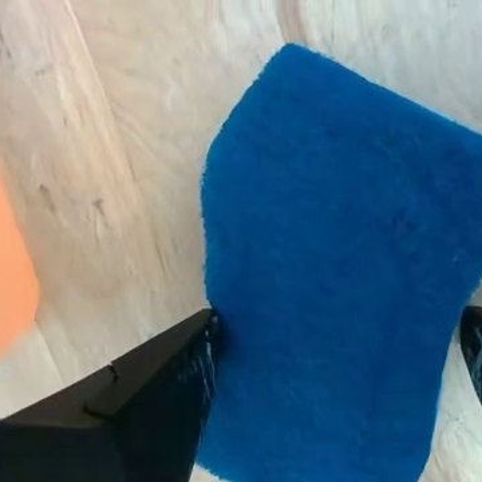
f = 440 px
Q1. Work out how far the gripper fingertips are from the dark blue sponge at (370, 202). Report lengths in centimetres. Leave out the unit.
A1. 3.3

